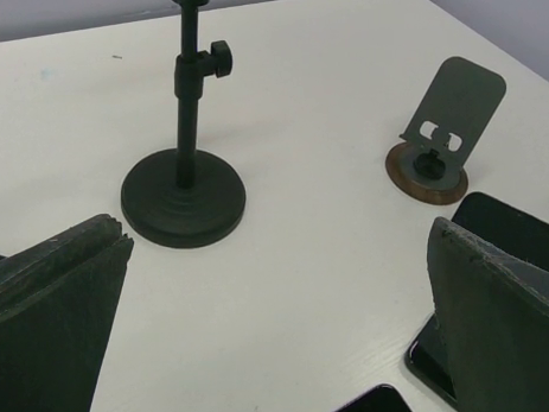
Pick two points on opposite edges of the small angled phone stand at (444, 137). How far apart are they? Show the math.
Physical size ≈ 14.6 cm
Endpoints: (415, 197), (480, 66)
Size in pixels = √((480 − 415)² + (197 − 66)²) = 146 px
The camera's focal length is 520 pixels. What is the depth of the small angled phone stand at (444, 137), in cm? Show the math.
Distance = focal length × physical size ÷ size in pixels = 520 × 14.6 ÷ 146 = 52.0 cm
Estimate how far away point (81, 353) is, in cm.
11.8
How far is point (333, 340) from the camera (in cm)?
40.7
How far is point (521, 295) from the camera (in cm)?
8.7
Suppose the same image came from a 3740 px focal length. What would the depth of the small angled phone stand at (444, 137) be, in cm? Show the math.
Distance = focal length × physical size ÷ size in pixels = 3740 × 14.6 ÷ 146 = 374.0 cm
